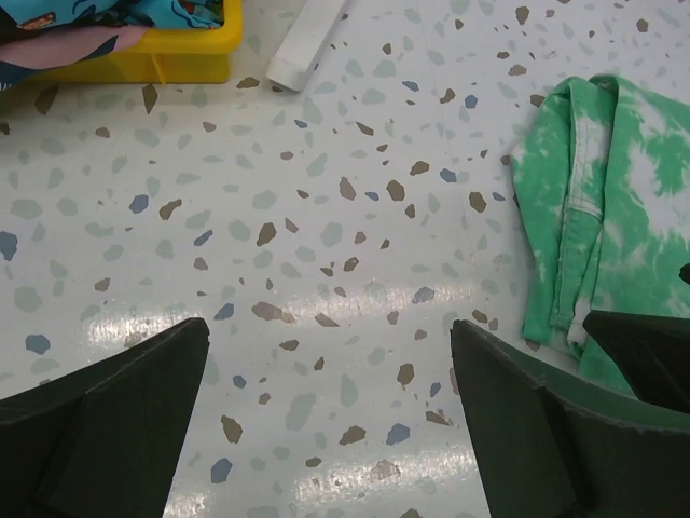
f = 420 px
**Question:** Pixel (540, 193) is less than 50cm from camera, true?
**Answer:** yes

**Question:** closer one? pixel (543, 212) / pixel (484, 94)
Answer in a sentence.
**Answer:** Of pixel (543, 212) and pixel (484, 94), the shallower in depth is pixel (543, 212).

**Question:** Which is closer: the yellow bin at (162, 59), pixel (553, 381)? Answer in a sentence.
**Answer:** In the depth comparison of the yellow bin at (162, 59) and pixel (553, 381), the closer one is pixel (553, 381).

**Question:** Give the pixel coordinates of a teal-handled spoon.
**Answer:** I don't see the teal-handled spoon anywhere in the frame.

